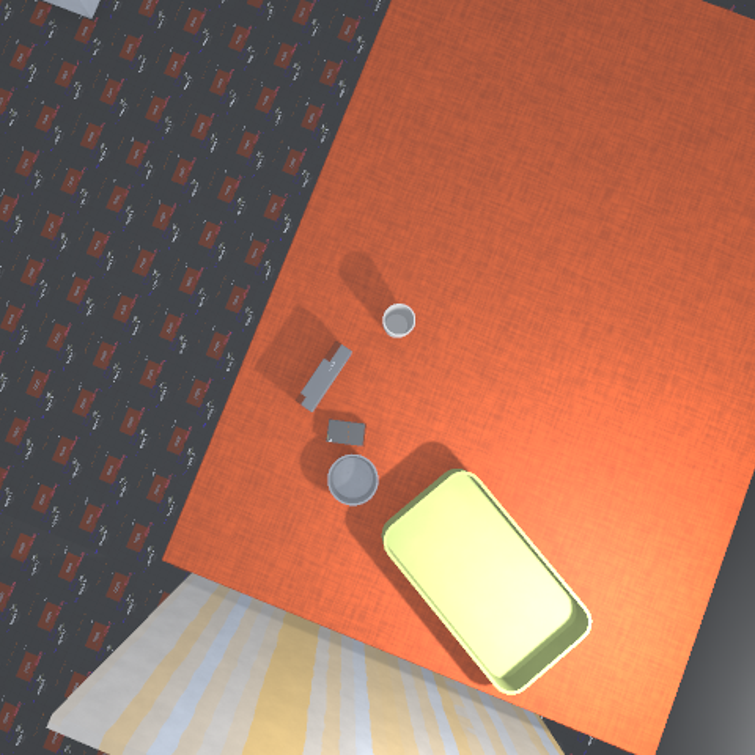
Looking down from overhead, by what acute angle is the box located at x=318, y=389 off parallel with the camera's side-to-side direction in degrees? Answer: 56
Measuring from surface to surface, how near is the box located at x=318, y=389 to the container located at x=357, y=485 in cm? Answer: 9.7
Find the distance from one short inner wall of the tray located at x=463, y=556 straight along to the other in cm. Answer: 34.7
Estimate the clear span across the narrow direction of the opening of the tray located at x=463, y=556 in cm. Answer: 19.6
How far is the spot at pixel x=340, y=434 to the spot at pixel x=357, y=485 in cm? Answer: 10.0
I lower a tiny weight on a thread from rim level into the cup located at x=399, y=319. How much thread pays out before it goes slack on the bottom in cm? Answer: 6.0
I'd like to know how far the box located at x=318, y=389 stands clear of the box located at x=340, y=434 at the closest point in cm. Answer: 3.3
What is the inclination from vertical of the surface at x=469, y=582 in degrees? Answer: 90
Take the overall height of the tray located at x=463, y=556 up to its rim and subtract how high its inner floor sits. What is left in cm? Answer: 5.3
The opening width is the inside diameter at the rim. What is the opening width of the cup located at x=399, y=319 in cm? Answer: 5.2
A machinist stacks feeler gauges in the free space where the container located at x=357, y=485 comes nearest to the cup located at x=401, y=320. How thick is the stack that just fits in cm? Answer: 22.2
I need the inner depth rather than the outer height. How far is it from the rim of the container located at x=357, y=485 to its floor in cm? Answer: 3.5
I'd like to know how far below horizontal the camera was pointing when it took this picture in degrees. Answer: 85
